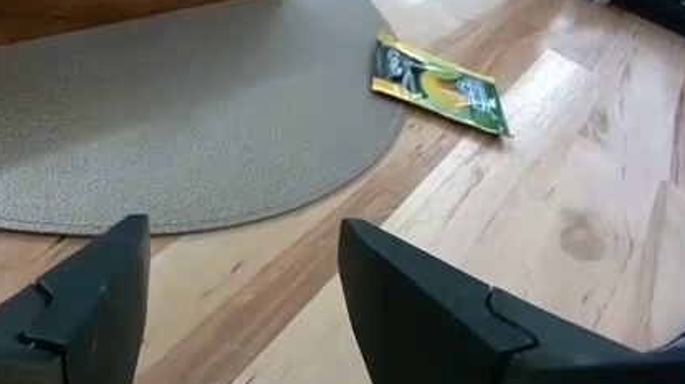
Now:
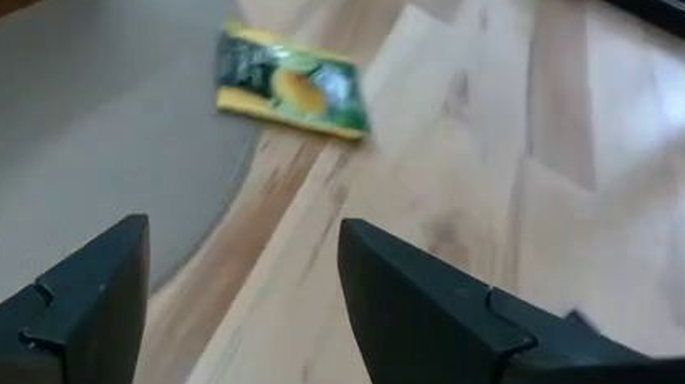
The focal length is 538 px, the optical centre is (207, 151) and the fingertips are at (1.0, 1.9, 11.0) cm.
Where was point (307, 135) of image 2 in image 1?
[448, 126]
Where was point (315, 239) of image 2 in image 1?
[451, 203]
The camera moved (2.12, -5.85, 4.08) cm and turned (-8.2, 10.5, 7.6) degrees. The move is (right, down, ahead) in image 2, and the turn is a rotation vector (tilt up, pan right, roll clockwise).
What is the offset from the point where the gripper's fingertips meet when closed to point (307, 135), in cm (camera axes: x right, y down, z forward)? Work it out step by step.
Same point in image 1: (448, 126)
Lens distortion: small
With the camera's turn undone = (448, 126) rotated by (8.2, -10.5, -7.6) degrees = (331, 27)
Parallax in y = 27 - 135 = -108 px
Pixels from centre = 27 - 151 = -124 px
Depth = (focal length * move down - pixels from centre * move ahead) / parallax = (538 * (-5.85) - (-124) * 4.08) / (-108) = (-3147.3 - (-505.92)) / (-108) = -2641.38 / (-108) = 24.5 cm
Right of the camera = (x - centre x) * depth / focal length = (307 - 207) * 24.5 / 538 = 4.6 cm
Down from the camera = (y - centre y) * depth / focal length = (135 - 151) * 24.5 / 538 = -0.7 cm
Offset = (right, down, depth) - fingertips = (4.6, -0.7, 24.5) - (1.0, 1.9, 11.0) = (3.6, -2.6, 13.5) cm
Between the fingers? no
